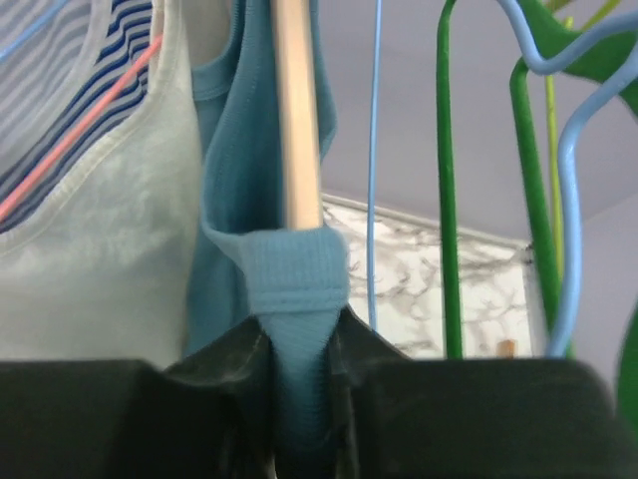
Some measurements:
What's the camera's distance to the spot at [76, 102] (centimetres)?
approximately 24 centimetres
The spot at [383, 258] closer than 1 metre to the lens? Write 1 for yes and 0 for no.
1
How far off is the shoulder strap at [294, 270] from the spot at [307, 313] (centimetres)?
approximately 1 centimetre
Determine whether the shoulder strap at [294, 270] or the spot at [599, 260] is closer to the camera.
the shoulder strap at [294, 270]
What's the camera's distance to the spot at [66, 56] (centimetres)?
approximately 23 centimetres
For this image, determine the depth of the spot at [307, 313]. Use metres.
approximately 0.10 metres
